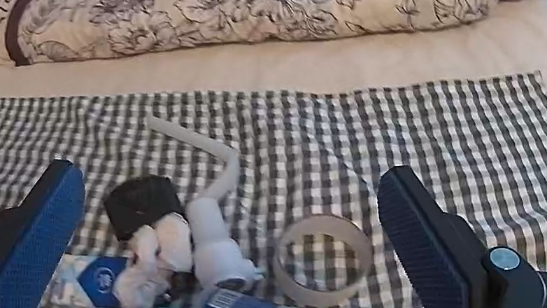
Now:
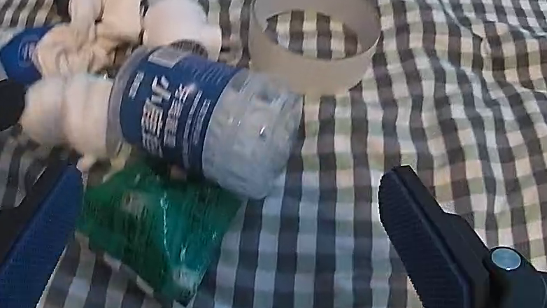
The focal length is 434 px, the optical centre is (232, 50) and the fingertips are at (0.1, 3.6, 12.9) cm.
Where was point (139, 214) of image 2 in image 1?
out of view
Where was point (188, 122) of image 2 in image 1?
out of view
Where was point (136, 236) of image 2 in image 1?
out of view
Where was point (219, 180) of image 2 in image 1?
out of view
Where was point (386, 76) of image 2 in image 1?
[376, 285]
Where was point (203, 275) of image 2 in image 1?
out of view
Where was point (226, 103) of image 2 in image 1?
out of view
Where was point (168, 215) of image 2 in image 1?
out of view
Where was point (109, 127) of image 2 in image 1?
out of view
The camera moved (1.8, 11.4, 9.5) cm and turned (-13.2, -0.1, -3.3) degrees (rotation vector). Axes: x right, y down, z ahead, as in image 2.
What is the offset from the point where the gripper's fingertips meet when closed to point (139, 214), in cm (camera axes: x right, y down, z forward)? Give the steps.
Same point in image 1: out of view, so can't triangulate
Depth by eye ≈ 18.8 cm
Right of the camera ≈ -4.3 cm
Down from the camera ≈ 7.6 cm
From the fingertips = (right, down, depth) − fingertips = (-4.3, 7.6, 18.8) − (0.1, 3.6, 12.9) = (-4.4, 4.0, 5.9) cm
Would the fingertips close on that exact spot? no
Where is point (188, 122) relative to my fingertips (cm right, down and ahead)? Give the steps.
Same point in image 1: out of view, so can't triangulate
Depth by eye ≈ 19.8 cm
Right of the camera = (x − centre x) × depth ÷ focal length = (188 − 232) × 19.8 ÷ 434 = -2.0 cm
Down from the camera = (y − centre y) × depth ÷ focal length = (122 − 50) × 19.8 ÷ 434 = 3.3 cm
From the fingertips = (right, down, depth) − fingertips = (-2.0, 3.3, 19.8) − (0.1, 3.6, 12.9) = (-2.1, -0.3, 6.9) cm
Would the fingertips close on that exact spot? no
